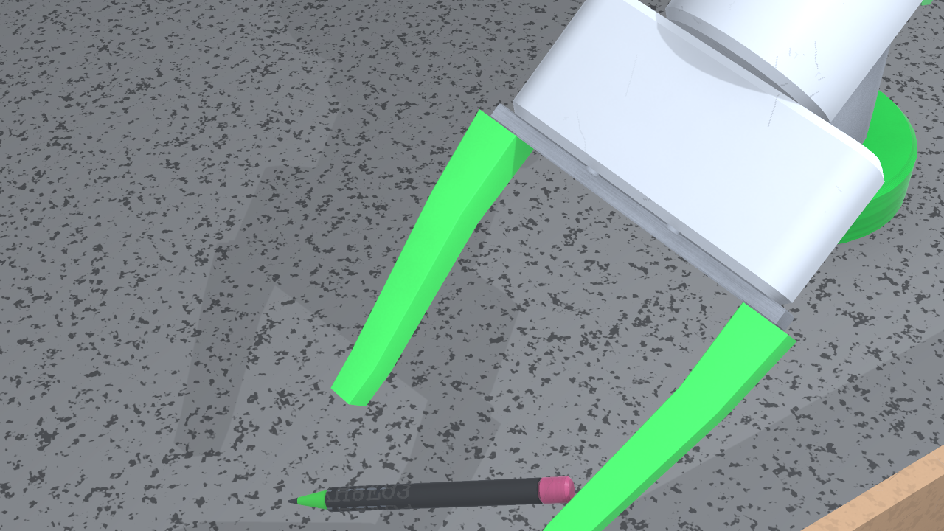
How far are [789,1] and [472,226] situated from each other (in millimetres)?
135

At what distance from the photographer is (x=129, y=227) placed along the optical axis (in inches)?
28.37

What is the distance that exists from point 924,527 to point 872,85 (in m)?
0.337

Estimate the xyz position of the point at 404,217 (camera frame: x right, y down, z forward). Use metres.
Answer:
(-0.038, -0.027, 0.727)

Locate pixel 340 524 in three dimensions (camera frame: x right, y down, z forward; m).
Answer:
(-0.059, 0.116, 0.574)

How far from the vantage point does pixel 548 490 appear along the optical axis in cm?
42.3

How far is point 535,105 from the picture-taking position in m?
0.432

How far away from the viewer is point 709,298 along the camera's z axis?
0.679m

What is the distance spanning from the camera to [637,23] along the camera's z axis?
42.3 centimetres

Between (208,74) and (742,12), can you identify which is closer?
(742,12)

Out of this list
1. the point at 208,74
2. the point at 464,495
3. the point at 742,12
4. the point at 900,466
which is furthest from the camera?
the point at 208,74

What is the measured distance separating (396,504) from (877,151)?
39.7 centimetres

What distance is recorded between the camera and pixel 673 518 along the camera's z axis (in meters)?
0.576

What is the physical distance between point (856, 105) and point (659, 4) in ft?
0.796

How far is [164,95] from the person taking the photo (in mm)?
813

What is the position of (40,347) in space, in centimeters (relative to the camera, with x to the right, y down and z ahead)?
(-21.9, 4.2, 65.3)

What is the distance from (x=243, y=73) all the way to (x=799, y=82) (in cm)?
50.6

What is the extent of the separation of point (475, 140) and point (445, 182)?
0.059 ft

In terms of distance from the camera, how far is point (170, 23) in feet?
2.866

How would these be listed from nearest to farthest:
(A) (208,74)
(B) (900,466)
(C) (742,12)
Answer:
1. (C) (742,12)
2. (B) (900,466)
3. (A) (208,74)

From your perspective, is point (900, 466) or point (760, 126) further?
point (900, 466)

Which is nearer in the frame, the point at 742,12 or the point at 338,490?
the point at 742,12

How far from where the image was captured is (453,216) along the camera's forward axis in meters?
0.447
